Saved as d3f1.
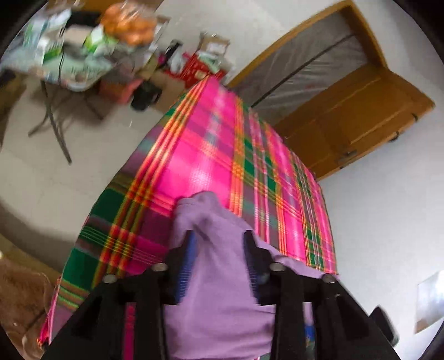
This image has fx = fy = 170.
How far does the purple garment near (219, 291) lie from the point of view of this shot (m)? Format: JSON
{"estimate_m": 0.178}
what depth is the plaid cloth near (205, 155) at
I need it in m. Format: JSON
{"estimate_m": 0.285}
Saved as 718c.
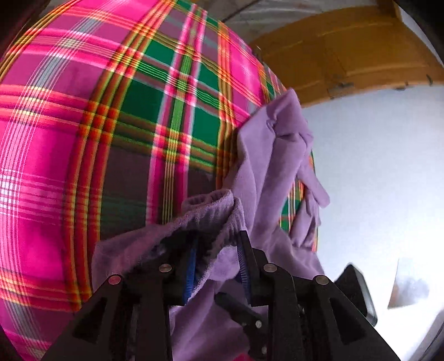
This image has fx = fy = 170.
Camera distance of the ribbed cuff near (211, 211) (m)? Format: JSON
{"estimate_m": 0.116}
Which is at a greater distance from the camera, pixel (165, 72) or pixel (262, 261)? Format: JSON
{"estimate": "pixel (165, 72)"}
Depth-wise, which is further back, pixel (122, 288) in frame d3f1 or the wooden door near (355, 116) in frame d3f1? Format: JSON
{"estimate": "wooden door near (355, 116) in frame d3f1"}
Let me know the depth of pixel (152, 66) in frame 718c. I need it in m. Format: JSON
{"estimate_m": 0.131}
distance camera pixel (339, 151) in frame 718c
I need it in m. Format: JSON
{"estimate_m": 0.907}
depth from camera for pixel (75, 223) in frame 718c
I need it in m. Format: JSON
{"estimate_m": 0.083}
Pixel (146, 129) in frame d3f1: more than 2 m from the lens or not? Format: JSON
{"estimate": false}
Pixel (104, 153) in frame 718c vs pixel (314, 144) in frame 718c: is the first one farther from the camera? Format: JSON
{"estimate": false}
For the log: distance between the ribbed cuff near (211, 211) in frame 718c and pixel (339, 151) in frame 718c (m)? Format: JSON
{"estimate_m": 1.146}
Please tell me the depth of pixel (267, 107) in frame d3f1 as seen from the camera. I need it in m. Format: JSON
{"estimate_m": 1.771}
